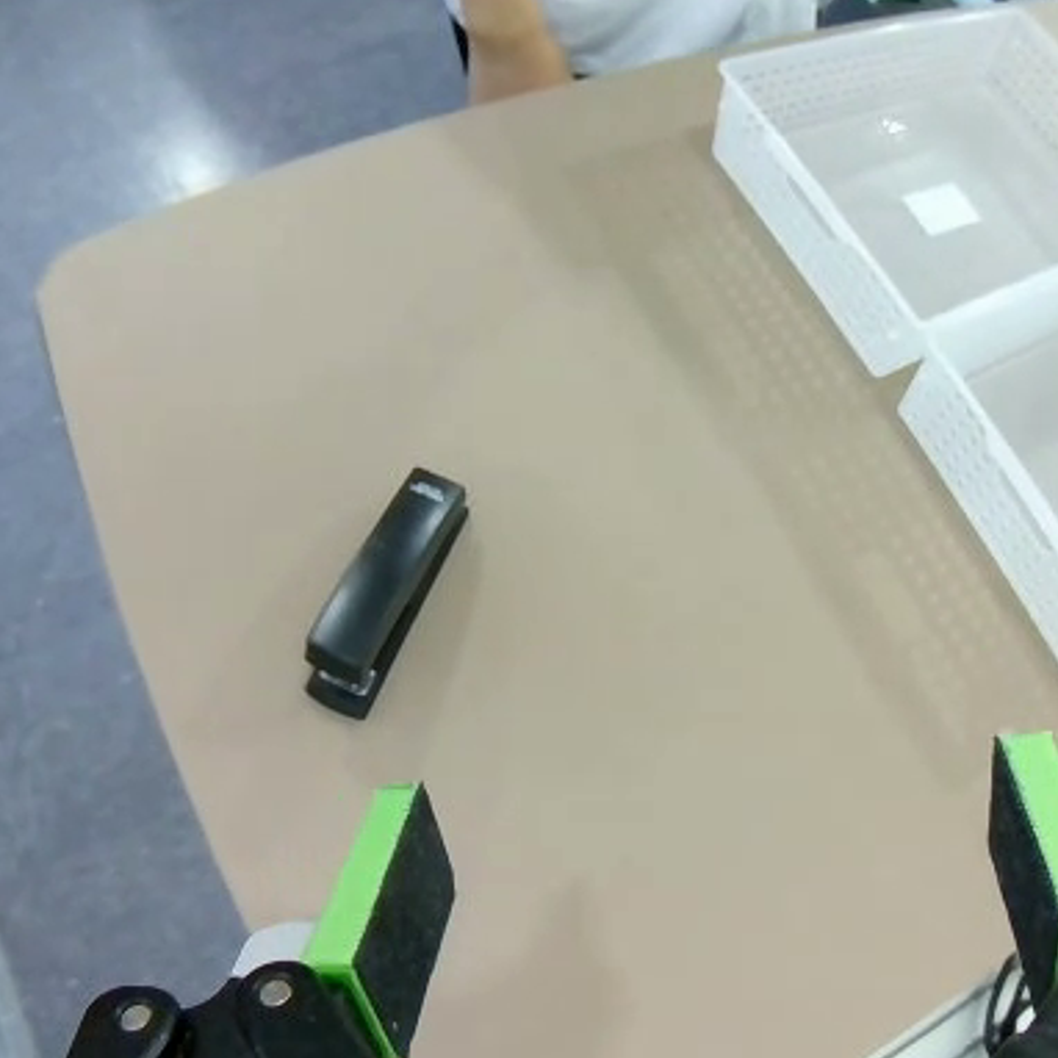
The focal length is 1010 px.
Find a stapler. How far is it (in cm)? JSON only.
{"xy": [389, 591], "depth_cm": 43.5}
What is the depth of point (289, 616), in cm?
47.5
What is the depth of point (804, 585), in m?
0.525
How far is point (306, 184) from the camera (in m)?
0.579
